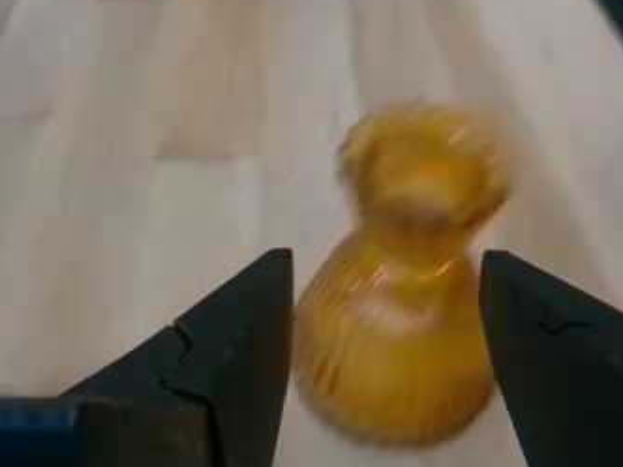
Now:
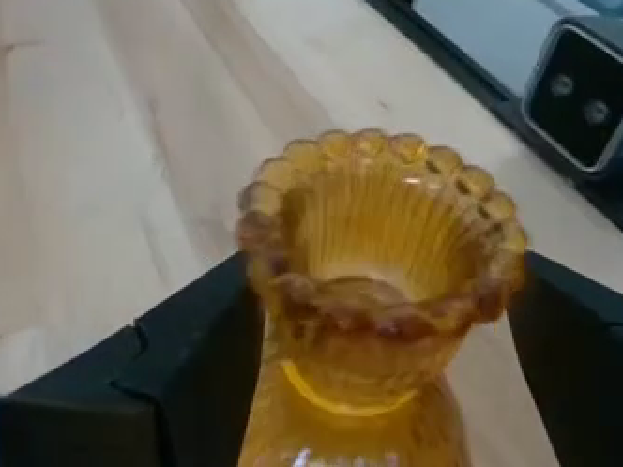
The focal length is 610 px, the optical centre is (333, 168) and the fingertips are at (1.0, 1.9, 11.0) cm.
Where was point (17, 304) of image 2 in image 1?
[247, 139]
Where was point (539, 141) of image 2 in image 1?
out of view
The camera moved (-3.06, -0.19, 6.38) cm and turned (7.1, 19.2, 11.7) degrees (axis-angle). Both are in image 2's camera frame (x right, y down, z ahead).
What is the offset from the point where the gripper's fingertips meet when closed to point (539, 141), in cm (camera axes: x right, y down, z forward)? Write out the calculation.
In image 1: out of view, so can't triangulate
Estimated depth ≈ 23.7 cm
Right of the camera = (x − centre x) × depth / focal length = (539 − 333) × 23.7 / 610 = 8.0 cm
Down from the camera = (y − centre y) × depth / focal length = (141 − 168) × 23.7 / 610 = -1.0 cm
From the fingertips = (right, down, depth) − fingertips = (8.0, -1.0, 23.7) − (1.0, 1.9, 11.0) = (7.0, -2.9, 12.7) cm
If I closed now, would that point be between the fingertips? no
